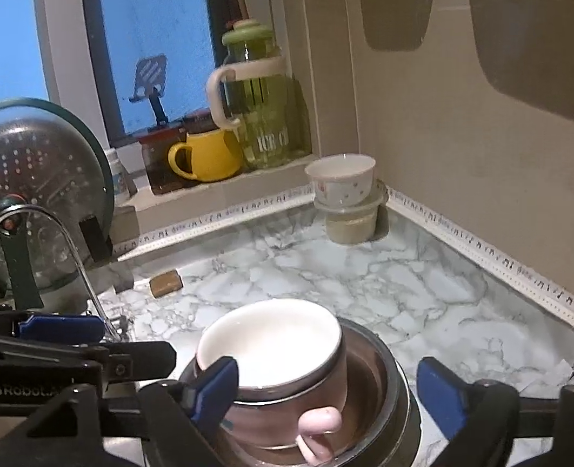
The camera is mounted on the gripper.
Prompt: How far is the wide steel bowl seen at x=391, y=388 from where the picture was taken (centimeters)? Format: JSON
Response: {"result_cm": 27.5}

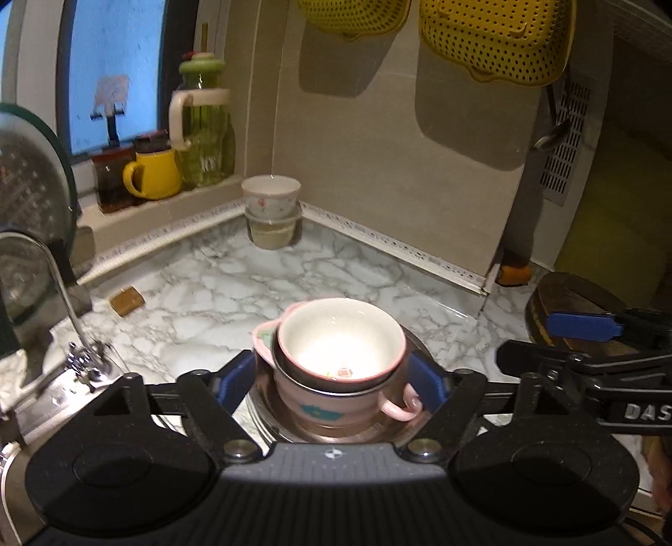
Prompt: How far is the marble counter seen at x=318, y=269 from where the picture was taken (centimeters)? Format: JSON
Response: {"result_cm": 56.5}

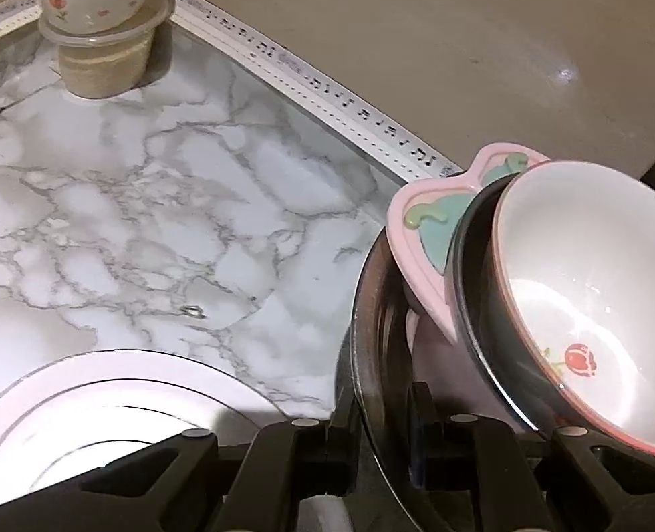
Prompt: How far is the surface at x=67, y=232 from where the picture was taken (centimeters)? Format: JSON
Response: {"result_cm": 30.3}

